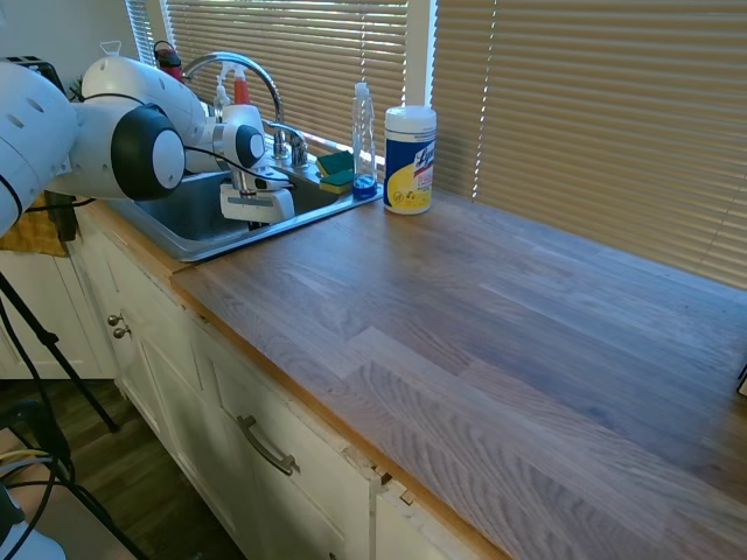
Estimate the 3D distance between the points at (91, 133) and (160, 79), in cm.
15.6
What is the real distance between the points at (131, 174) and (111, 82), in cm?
14.5
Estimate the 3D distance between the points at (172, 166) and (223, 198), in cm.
56.1
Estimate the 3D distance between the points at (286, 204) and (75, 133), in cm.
52.4
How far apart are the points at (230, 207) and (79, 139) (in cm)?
58.6
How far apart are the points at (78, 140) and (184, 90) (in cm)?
21.2
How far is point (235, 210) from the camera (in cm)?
108.1
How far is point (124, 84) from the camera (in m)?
0.565
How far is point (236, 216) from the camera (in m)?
1.086
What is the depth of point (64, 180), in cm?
52.0
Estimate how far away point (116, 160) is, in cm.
50.0
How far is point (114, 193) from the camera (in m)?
0.532
